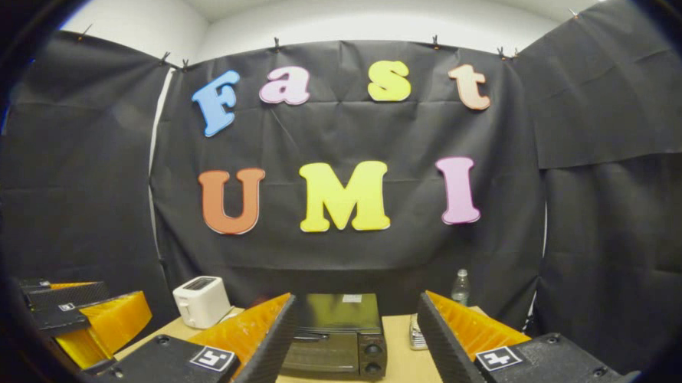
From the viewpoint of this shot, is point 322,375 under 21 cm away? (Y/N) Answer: N.
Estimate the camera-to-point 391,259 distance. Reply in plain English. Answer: That's 92.5 cm.
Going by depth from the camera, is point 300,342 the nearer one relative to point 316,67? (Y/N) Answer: Y.
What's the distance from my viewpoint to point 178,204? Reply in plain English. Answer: Its depth is about 91.7 cm.
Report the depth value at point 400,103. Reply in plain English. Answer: That's 103.4 cm.
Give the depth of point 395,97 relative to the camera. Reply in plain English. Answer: I'd say 103.8 cm.
